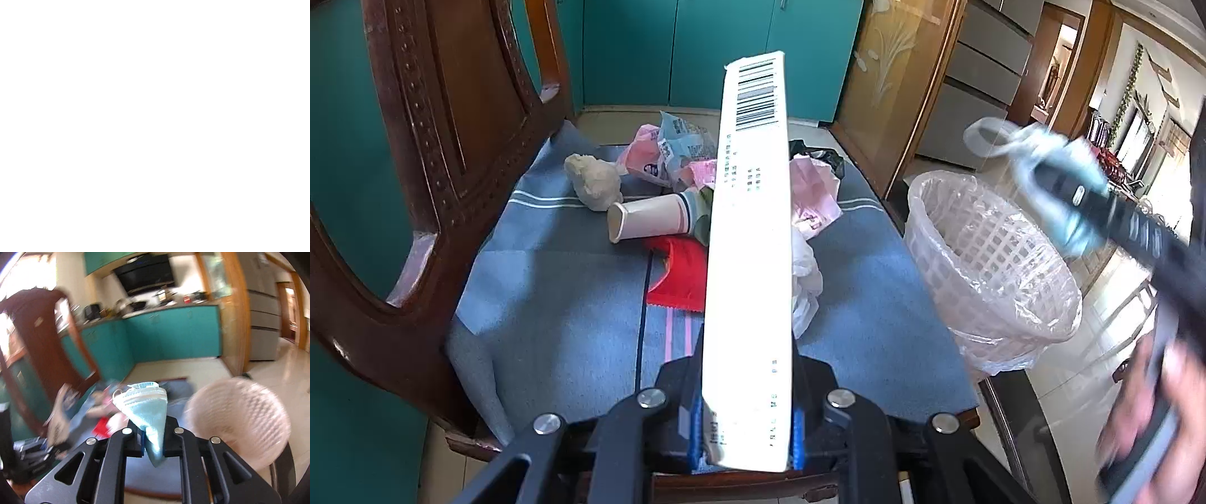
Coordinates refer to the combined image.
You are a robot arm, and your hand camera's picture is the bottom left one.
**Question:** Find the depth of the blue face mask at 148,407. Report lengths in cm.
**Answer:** I'd estimate 8 centimeters.

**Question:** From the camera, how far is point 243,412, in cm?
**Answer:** Around 31 centimeters.

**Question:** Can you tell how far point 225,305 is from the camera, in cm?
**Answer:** Roughly 92 centimeters.

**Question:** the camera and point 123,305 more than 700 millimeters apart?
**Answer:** yes

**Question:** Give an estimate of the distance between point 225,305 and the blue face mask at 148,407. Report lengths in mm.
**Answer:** About 1398 millimeters apart.

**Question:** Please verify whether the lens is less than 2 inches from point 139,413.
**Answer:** no

